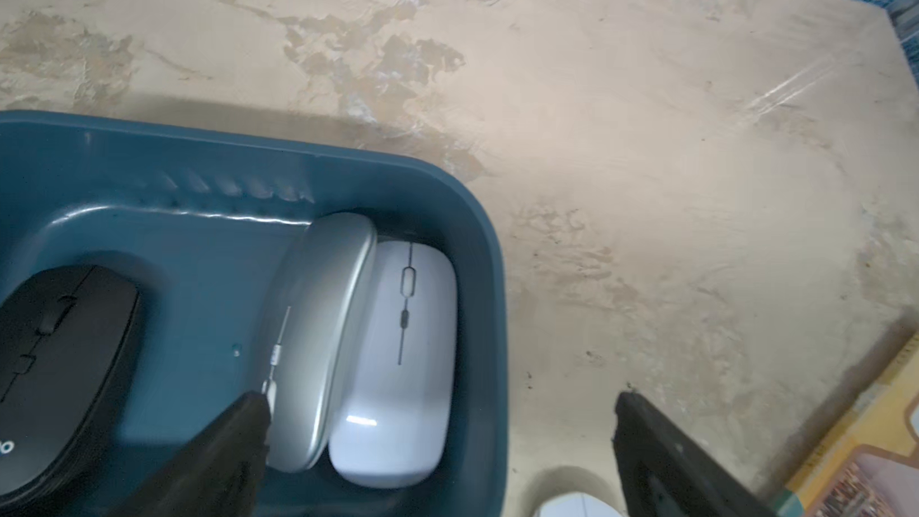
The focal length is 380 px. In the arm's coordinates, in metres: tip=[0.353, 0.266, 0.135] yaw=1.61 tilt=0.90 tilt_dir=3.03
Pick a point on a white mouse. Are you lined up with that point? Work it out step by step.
White mouse: at (387, 440)
Where the gripper would land if it went straight down: (408, 402)
Error right in the image ≈ -0.009 m
Error up in the image ≈ -0.015 m
Image right, in the arm's axes = (cos(yaw), sin(yaw)) = (cos(1.61), sin(1.61)) = (-0.039, 0.999)
Image up, in the arm's axes = (-sin(yaw), cos(yaw)) = (-0.999, -0.039)
Move = error right × image right + error up × image up = -0.009 × (-0.039, 0.999) + (-0.015) × (-0.999, -0.039) = (0.015, -0.008) m
New position = tip + move = (0.353, 0.266) + (0.015, -0.008) = (0.368, 0.258) m
Length of the move = √(0.015² + (-0.008)²) = 0.017 m
Lined up (within 0.02 m)? 0.017 < 0.02, so yes
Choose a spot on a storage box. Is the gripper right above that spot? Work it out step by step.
Storage box: at (40, 190)
Where the gripper would land if it went straight down: (408, 402)
Error right in the image ≈ -0.184 m
Error up in the image ≈ 0.086 m
Image right, in the arm's axes = (cos(yaw), sin(yaw)) = (cos(1.61), sin(1.61)) = (-0.039, 0.999)
Image up, in the arm's axes = (-sin(yaw), cos(yaw)) = (-0.999, -0.039)
Move = error right × image right + error up × image up = -0.184 × (-0.039, 0.999) + 0.086 × (-0.999, -0.039) = (-0.079, -0.187) m
New position = tip + move = (0.353, 0.266) + (-0.079, -0.187) = (0.274, 0.079) m
Length of the move = √((-0.079)² + (-0.187)²) = 0.203 m
Lined up (within 0.02 m)? 0.203 ≥ 0.02, so no
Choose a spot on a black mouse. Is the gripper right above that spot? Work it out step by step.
Black mouse: at (18, 428)
Where the gripper would land if it went straight down: (408, 402)
Error right in the image ≈ -0.153 m
Error up in the image ≈ -0.009 m
Image right, in the arm's axes = (cos(yaw), sin(yaw)) = (cos(1.61), sin(1.61)) = (-0.039, 0.999)
Image up, in the arm's axes = (-sin(yaw), cos(yaw)) = (-0.999, -0.039)
Move = error right × image right + error up × image up = -0.153 × (-0.039, 0.999) + (-0.009) × (-0.999, -0.039) = (0.015, -0.152) m
New position = tip + move = (0.353, 0.266) + (0.015, -0.152) = (0.368, 0.114) m
Length of the move = √(0.015² + (-0.152)²) = 0.153 m
Lined up (within 0.02 m)? 0.153 ≥ 0.02, so no
